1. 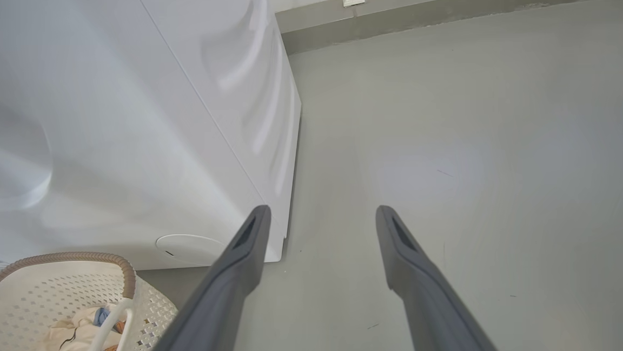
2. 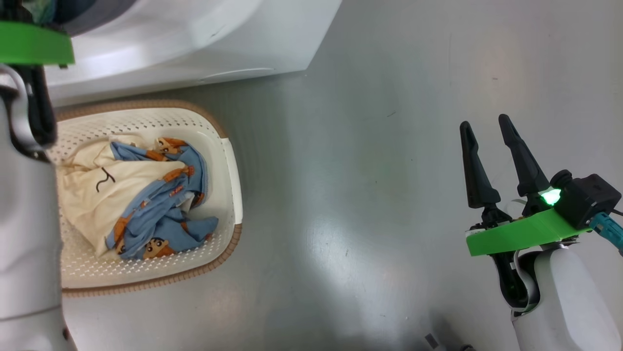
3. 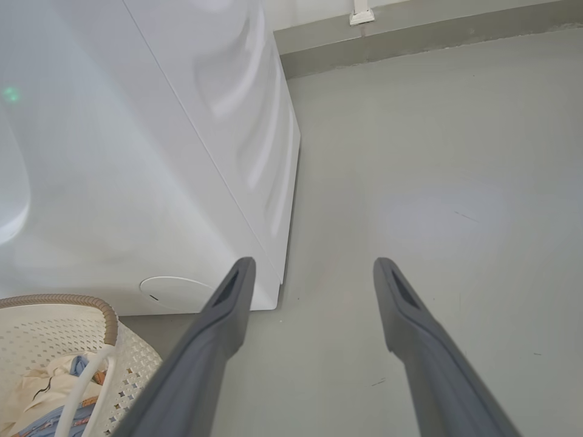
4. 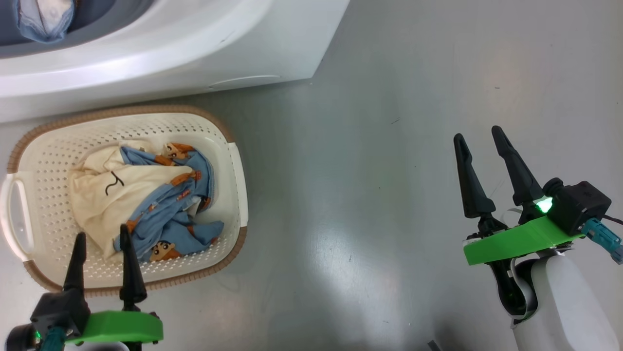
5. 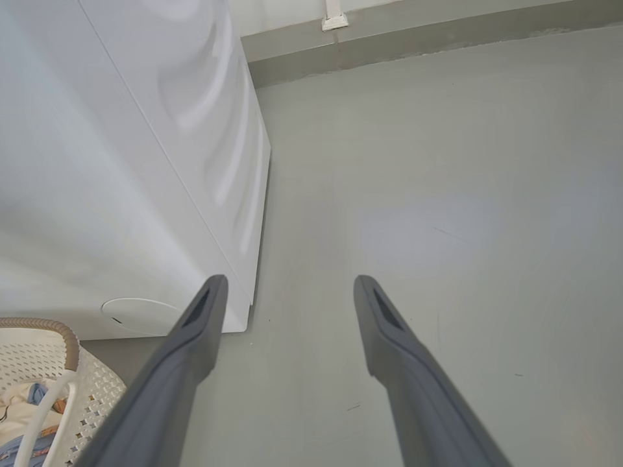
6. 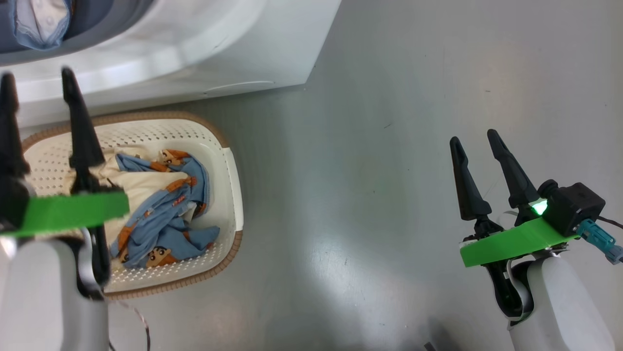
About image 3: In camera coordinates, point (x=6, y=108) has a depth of 19.2 cm.
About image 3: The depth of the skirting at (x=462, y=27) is 71.8 cm.
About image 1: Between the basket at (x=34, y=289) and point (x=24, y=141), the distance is 31.1 cm.
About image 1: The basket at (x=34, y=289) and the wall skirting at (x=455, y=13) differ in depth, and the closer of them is the basket.
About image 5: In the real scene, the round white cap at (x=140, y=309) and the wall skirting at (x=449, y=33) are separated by 89.1 cm, point to point.
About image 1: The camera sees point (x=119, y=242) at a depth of 37.6 cm.
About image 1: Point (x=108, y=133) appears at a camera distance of 21.5 cm.
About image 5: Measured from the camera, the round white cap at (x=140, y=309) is 35.8 cm away.
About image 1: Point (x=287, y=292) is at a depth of 39.4 cm.
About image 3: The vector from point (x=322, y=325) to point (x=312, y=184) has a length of 27.2 cm.
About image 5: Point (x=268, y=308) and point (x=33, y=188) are 30.6 cm apart.
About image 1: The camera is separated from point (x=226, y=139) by 28.5 cm.
